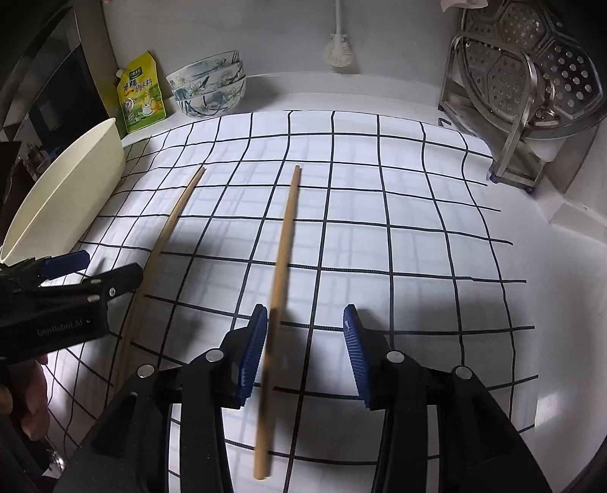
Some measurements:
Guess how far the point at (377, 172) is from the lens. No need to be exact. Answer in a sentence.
The depth is 0.20m.
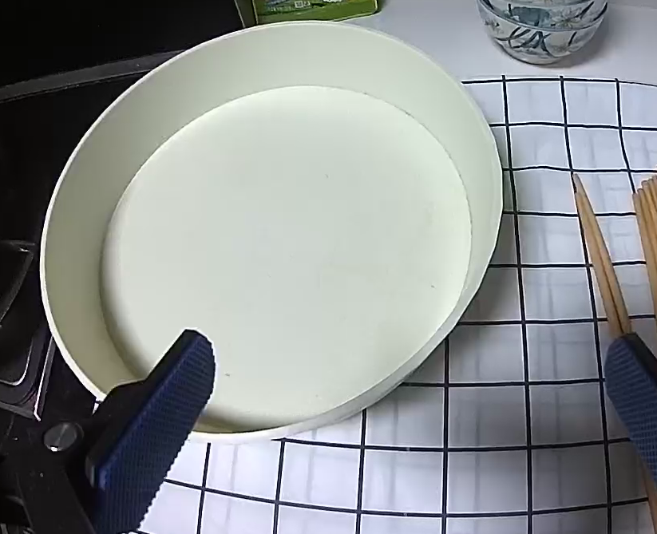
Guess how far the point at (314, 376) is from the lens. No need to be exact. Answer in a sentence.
The depth is 0.27m.
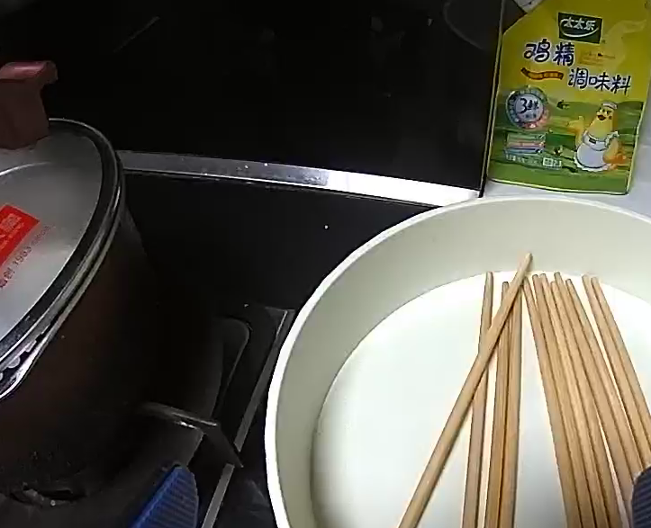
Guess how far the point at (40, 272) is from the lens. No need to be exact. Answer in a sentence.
The depth is 0.20m.
